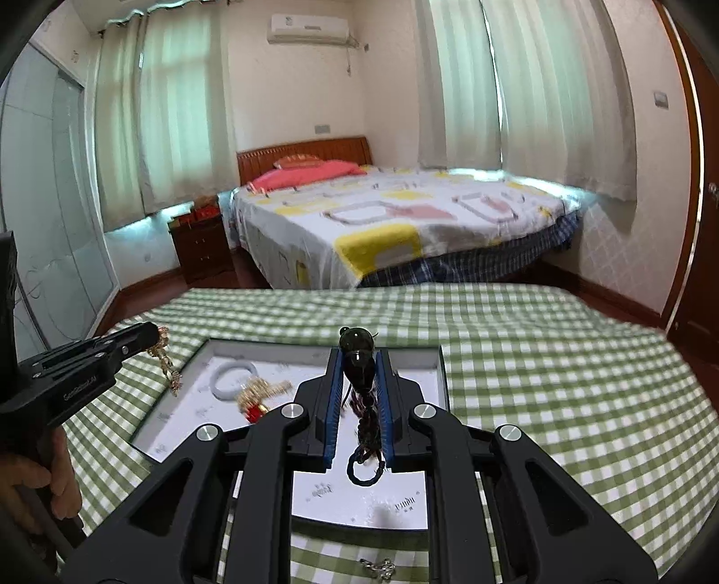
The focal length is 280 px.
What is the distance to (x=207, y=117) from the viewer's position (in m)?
1.78

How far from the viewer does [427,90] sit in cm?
166.8

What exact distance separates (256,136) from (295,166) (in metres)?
0.60

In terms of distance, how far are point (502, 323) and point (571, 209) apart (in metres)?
1.24

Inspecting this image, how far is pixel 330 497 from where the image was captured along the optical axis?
0.629 feet

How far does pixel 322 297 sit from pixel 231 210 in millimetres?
2059

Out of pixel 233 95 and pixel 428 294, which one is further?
pixel 233 95

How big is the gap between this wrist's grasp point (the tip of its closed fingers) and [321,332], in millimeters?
287

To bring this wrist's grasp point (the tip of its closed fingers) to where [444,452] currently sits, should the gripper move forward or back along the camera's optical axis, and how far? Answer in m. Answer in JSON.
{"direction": "back", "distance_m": 0.069}

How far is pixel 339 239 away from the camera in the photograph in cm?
60.7

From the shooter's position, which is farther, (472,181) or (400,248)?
(472,181)

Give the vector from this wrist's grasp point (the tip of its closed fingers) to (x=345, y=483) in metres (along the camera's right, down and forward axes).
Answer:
(-0.014, 0.136, 0.074)

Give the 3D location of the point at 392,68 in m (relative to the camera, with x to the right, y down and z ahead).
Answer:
(0.306, -2.062, 1.967)

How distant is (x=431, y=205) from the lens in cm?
87.9

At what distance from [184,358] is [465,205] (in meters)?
0.96

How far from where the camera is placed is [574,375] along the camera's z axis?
266 millimetres

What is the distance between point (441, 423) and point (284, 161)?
2.46 m

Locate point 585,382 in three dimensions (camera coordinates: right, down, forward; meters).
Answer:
(0.288, 0.117, 0.251)

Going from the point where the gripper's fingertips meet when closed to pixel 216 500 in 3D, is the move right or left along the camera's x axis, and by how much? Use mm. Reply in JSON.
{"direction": "left", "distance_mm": 38}

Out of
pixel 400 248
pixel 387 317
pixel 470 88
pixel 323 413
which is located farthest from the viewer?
pixel 470 88

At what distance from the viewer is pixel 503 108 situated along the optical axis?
1.27m

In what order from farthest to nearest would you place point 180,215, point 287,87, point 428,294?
point 287,87 > point 180,215 > point 428,294

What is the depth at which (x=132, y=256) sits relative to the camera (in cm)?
189.3

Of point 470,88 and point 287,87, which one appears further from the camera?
point 287,87

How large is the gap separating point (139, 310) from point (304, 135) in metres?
2.18

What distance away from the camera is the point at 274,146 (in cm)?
225.2

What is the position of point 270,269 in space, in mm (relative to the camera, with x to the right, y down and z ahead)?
(-406, -92, 1214)
